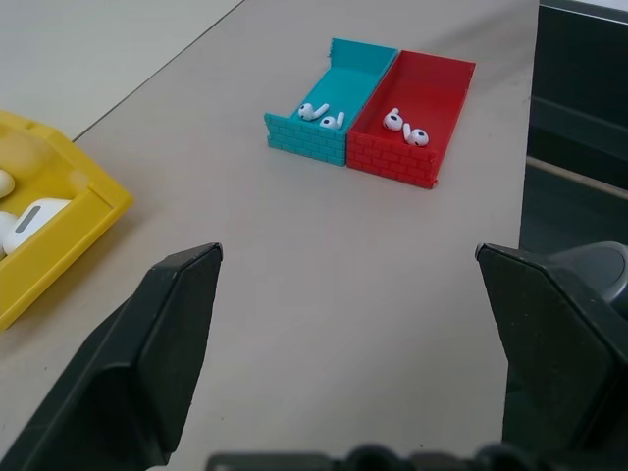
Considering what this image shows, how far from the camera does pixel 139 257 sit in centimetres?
26.3

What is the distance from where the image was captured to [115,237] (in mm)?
275

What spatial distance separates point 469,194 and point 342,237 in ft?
0.34

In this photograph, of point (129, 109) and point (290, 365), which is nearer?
point (290, 365)

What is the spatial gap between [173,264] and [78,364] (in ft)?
0.08

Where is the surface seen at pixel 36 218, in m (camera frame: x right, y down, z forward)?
(-0.187, -0.013, 0.257)

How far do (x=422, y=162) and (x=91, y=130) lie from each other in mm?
300

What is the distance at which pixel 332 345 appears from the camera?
222mm

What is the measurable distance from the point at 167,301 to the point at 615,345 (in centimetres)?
7.5

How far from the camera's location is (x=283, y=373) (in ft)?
0.70

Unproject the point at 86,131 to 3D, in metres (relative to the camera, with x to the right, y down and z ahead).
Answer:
(-0.212, -0.099, 0.357)

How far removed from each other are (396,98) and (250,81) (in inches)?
5.92

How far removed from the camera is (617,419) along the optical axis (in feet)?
0.20

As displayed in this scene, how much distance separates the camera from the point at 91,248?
10.61 inches

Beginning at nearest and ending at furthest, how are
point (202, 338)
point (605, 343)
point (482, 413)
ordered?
point (605, 343) → point (202, 338) → point (482, 413)

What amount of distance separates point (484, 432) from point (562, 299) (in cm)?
15.1

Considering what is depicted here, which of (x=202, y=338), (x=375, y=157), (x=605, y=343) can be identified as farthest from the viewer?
(x=375, y=157)

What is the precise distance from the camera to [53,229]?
8.86 inches

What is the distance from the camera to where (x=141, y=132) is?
35.2cm

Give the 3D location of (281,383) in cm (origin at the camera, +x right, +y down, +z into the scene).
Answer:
(-1.8, 7.9, 20.9)

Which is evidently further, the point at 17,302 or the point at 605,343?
the point at 17,302

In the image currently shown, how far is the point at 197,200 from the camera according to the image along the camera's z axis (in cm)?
29.6

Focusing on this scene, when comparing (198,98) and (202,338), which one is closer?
(202,338)
